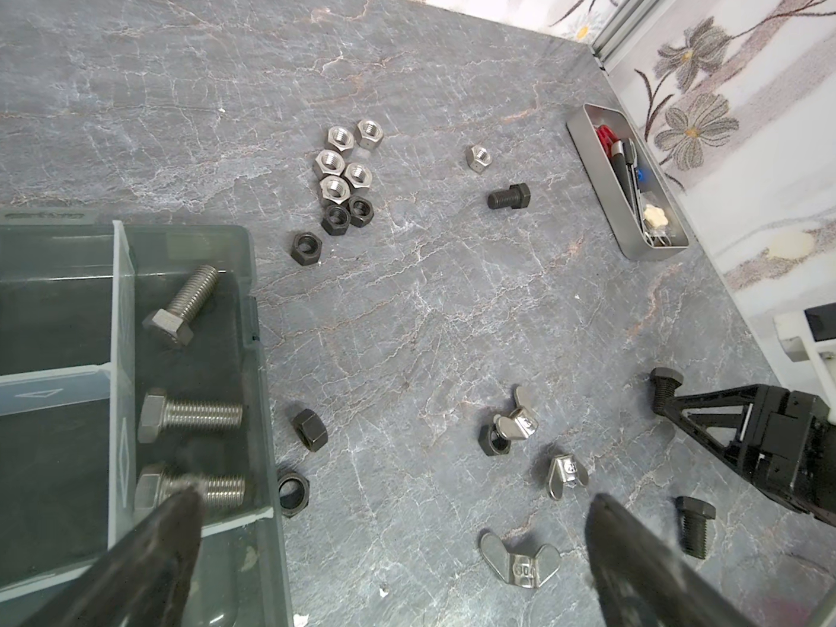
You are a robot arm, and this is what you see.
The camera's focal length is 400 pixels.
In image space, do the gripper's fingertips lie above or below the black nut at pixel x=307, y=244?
below
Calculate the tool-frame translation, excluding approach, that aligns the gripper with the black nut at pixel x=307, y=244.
left by 6.2 cm; down by 2.4 cm
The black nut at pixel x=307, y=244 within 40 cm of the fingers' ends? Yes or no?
yes
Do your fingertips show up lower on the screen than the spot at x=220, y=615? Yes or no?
no
